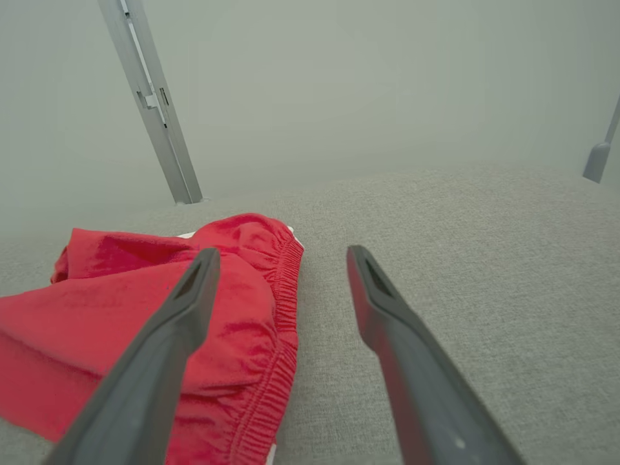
depth check: the point at (300,445) beyond the point at (538,80)? Answer yes or no. no
Can you tell how far the point at (600,270) is from the camera? Measure in cm. 26.5
For the log: distance between the point at (84,79) and the point at (292,258)? Measure in cm. 67.1
i need the depth for the point at (265,290)
Measure in cm. 19.7
Which object has the greater depth, the point at (329,365) or the point at (84,79)? point at (84,79)
From the camera, how far is the point at (292,258)? Measure in cm. 24.9
Work out how far the point at (265,290) is from the point at (600,270). Measure in cm. 26.0
